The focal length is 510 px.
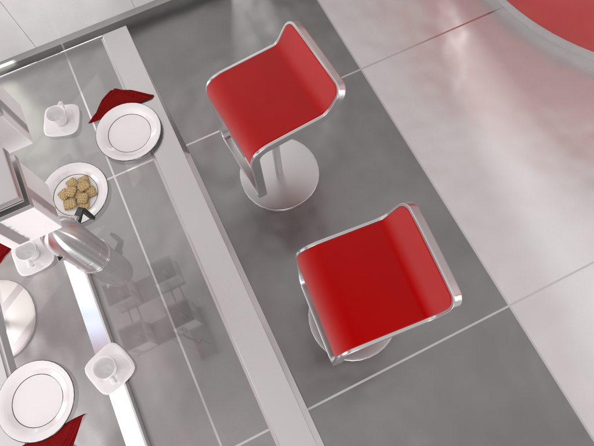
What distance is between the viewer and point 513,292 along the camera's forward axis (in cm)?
248

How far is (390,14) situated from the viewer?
9.98ft

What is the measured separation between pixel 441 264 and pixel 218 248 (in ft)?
2.35

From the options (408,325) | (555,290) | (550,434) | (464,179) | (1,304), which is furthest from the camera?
(464,179)

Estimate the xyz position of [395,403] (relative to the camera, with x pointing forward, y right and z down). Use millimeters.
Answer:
(2334, 449, 820)

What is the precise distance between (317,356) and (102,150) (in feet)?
4.43

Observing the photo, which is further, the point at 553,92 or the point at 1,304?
the point at 553,92

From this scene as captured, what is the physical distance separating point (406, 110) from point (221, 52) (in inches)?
44.1

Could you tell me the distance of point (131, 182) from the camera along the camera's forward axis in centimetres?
164

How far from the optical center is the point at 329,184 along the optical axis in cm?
270

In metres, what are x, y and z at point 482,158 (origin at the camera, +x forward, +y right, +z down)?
(2.72, 0.98, -0.34)

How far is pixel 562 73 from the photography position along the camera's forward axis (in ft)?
9.42

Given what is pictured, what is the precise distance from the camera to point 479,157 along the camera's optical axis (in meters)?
2.72

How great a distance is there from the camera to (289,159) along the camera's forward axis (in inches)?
108

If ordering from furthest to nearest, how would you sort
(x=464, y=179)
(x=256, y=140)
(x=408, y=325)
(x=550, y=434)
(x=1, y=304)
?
(x=464, y=179) → (x=550, y=434) → (x=256, y=140) → (x=408, y=325) → (x=1, y=304)

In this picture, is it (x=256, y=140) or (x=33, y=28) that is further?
(x=33, y=28)

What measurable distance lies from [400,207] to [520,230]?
1118 millimetres

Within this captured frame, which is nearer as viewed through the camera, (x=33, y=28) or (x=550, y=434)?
(x=550, y=434)

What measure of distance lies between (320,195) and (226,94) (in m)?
0.84

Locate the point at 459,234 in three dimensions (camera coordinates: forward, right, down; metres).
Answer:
(2.58, 0.82, 0.06)

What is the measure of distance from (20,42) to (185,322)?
2239 millimetres

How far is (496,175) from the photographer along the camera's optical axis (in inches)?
106

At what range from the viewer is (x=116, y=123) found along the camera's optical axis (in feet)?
5.60
